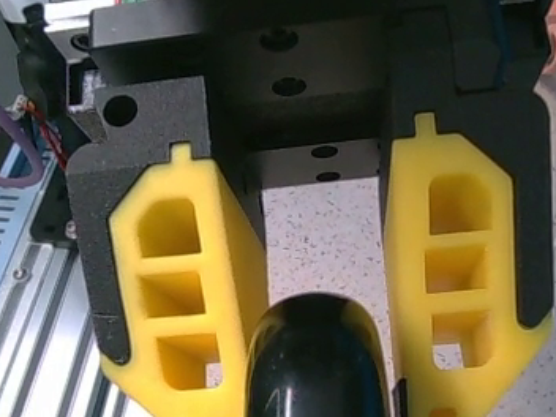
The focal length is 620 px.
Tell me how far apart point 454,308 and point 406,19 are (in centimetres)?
5.1

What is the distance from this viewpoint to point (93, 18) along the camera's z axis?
11.4cm

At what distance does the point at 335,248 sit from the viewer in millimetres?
479

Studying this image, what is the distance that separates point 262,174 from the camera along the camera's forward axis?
156 mm

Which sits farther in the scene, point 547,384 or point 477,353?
point 547,384

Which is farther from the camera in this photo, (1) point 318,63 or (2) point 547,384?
(2) point 547,384

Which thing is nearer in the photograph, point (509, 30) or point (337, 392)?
point (337, 392)

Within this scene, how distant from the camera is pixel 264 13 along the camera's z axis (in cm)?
11.1

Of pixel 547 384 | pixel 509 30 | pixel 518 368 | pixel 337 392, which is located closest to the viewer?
pixel 337 392

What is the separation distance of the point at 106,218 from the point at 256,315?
0.034m

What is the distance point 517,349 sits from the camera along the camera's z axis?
0.102 meters

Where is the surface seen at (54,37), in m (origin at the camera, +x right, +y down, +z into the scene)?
(-0.041, -0.032, 0.121)

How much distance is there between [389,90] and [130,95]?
47 millimetres

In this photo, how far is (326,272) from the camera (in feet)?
1.525

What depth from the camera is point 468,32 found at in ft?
0.356

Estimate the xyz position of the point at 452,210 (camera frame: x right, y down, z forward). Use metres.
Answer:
(0.032, 0.000, 0.113)

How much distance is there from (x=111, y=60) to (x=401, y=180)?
0.187 feet

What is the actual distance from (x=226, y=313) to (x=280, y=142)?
52mm

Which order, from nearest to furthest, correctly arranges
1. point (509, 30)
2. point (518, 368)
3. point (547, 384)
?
point (518, 368)
point (509, 30)
point (547, 384)

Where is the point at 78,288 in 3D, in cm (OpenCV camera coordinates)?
(-14.6, 5.9, 45.9)

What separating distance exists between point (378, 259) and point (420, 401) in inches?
14.70

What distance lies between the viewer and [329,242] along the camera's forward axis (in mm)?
483

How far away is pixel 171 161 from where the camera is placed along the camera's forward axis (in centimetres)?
11.2
